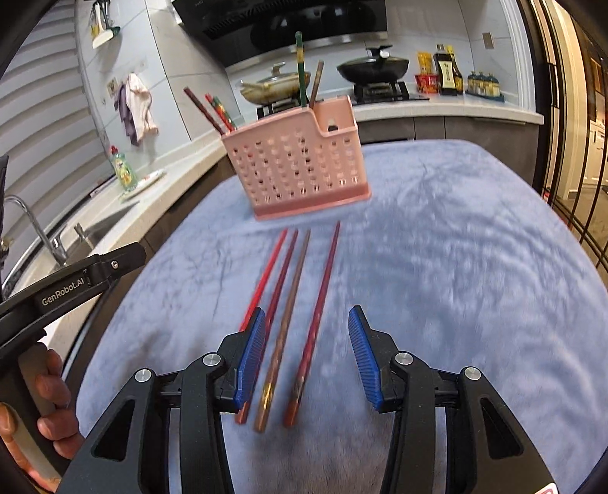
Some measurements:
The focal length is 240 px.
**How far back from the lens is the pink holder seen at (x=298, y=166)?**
Approx. 308mm.

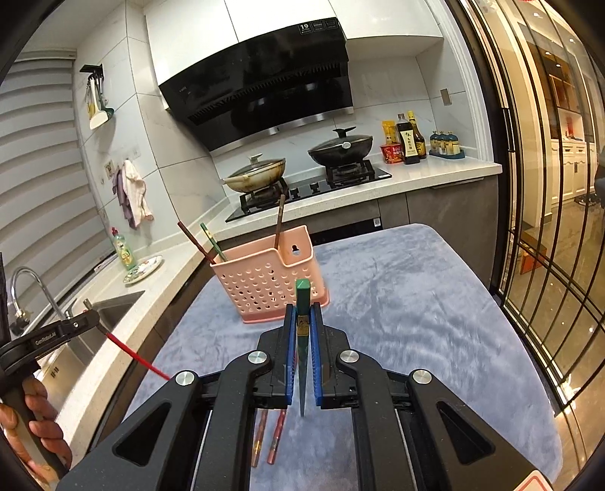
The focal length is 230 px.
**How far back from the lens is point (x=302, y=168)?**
Approx. 1360mm.

